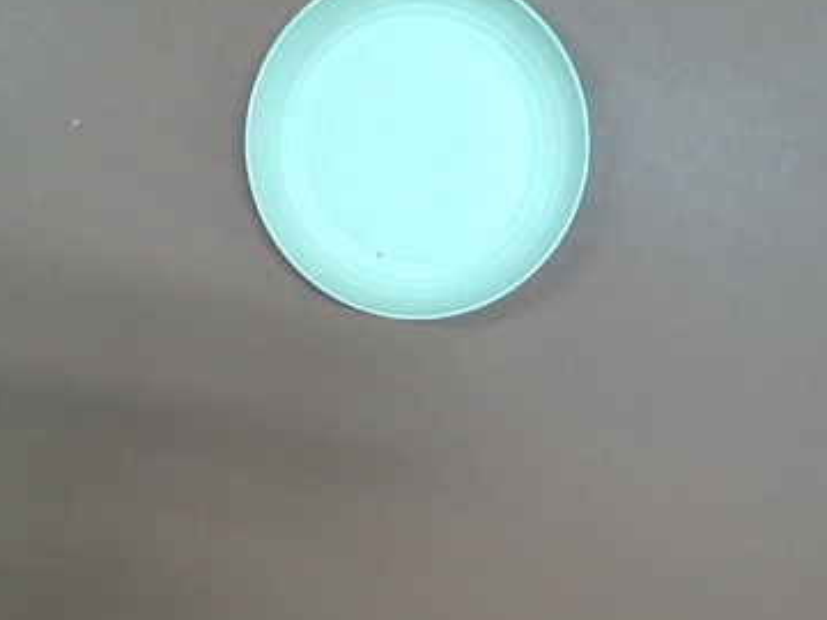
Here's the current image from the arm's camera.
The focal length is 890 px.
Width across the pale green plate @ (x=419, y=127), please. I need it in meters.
0.225 meters
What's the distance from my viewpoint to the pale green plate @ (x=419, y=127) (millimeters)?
595 millimeters
